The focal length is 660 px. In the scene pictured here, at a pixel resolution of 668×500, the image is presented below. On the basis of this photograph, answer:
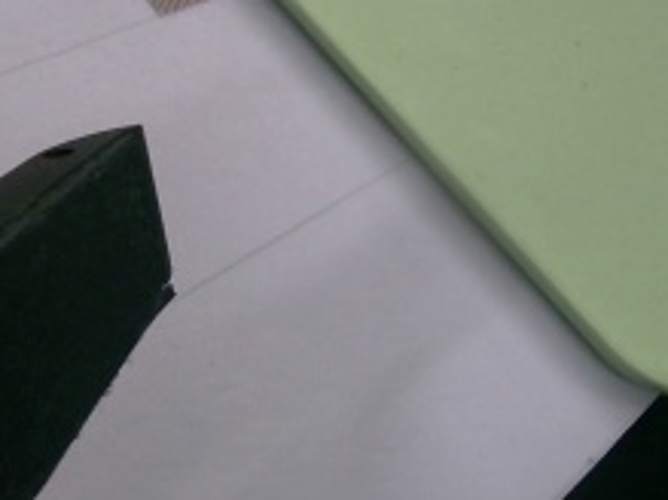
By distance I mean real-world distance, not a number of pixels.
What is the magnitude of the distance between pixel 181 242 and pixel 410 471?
3.53 inches

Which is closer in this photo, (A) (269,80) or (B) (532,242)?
(B) (532,242)

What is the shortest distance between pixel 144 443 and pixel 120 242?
4.03 inches

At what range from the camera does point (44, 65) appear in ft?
0.721

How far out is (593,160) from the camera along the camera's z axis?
22.2 cm

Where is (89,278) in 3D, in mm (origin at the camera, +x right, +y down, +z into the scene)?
(-27, 3, 80)

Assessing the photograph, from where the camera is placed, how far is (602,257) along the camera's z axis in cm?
20.5

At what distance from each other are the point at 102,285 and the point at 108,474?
0.340 feet

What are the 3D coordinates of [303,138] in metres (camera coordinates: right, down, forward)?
(-0.009, -0.036, 0.218)

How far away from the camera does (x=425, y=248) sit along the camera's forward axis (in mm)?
204

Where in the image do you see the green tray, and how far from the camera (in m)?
(654, 77), 0.242 m

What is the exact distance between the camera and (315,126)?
0.220 m

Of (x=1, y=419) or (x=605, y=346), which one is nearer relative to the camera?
(x=1, y=419)

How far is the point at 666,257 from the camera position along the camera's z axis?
0.679 ft

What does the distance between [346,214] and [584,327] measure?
8.0 cm

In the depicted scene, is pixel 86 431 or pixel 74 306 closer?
pixel 74 306

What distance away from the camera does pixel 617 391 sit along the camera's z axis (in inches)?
7.44

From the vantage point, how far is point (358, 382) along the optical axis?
184mm
